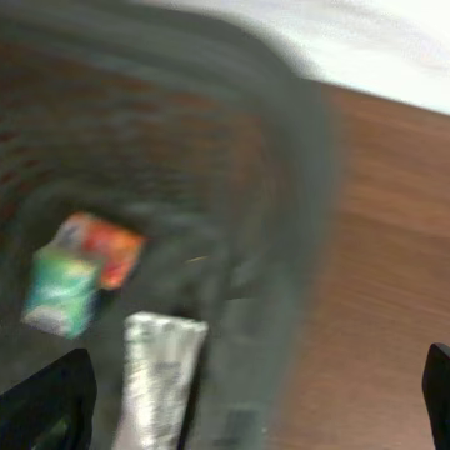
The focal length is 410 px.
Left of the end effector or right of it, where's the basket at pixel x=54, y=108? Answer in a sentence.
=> For alignment with the basket, the direction of travel is left.
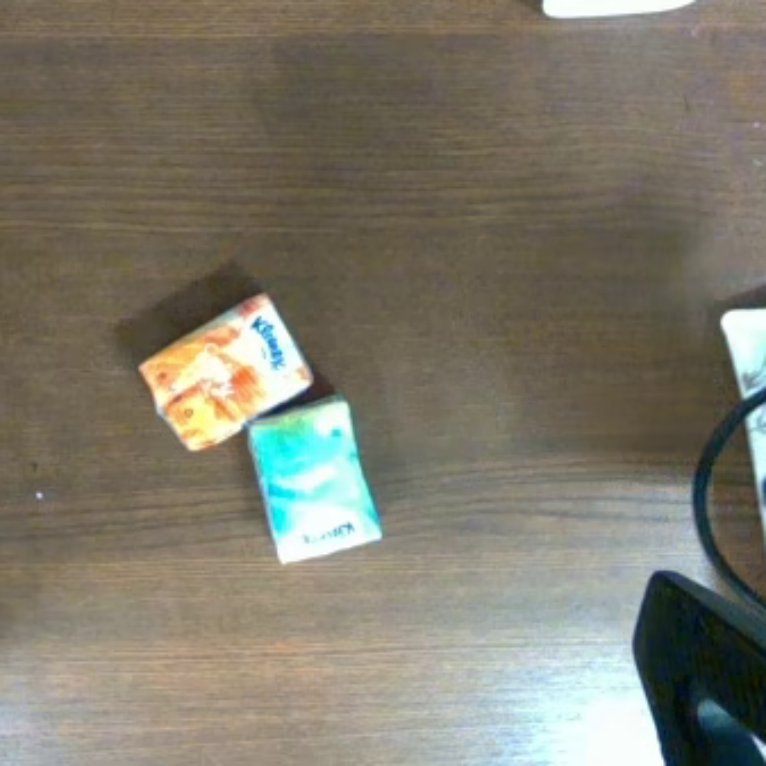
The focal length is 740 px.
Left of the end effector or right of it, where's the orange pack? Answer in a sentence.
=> For alignment with the orange pack, the direction of travel is left.
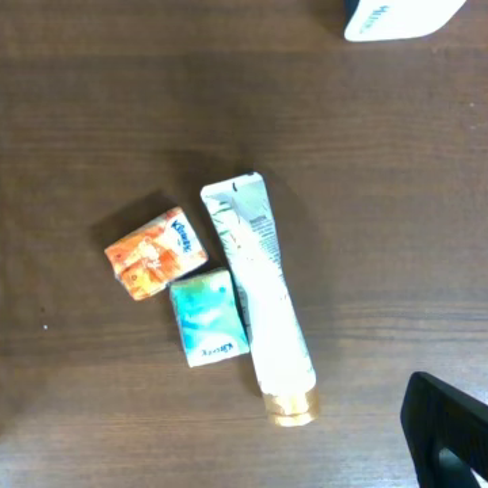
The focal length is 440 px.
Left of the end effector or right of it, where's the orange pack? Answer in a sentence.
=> For alignment with the orange pack, the direction of travel is left.
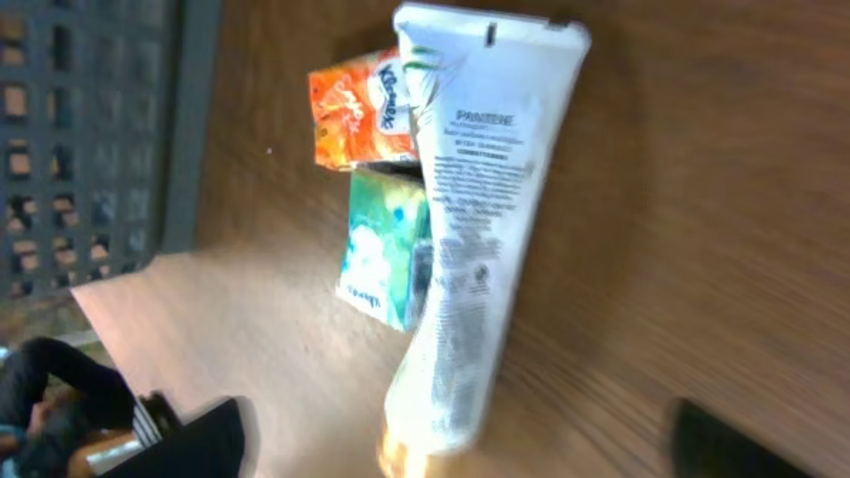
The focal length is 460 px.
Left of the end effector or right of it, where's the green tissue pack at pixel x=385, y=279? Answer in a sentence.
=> For alignment with the green tissue pack at pixel x=385, y=279, the direction of travel is left.
